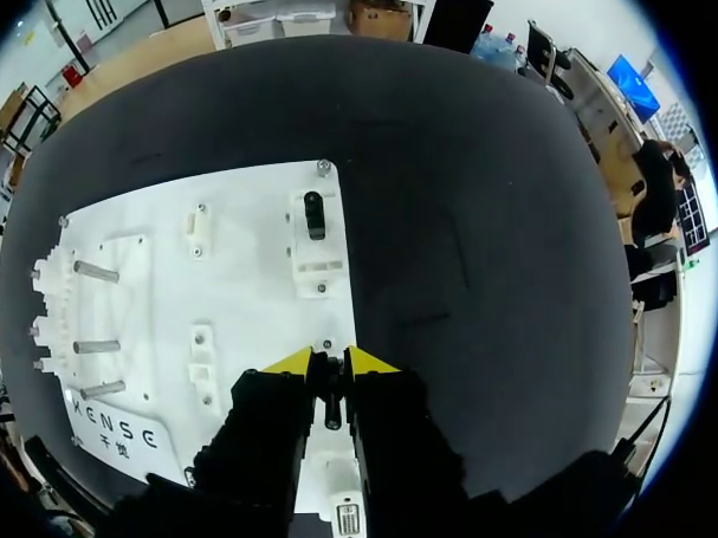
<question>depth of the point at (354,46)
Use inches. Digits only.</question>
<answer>8.1</answer>
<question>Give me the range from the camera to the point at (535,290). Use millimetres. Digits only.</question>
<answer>168</answer>
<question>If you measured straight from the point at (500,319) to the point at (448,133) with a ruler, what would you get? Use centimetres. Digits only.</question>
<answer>16.1</answer>
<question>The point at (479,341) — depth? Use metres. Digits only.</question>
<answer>0.153</answer>
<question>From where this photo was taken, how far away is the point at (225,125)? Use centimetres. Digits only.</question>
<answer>16.3</answer>
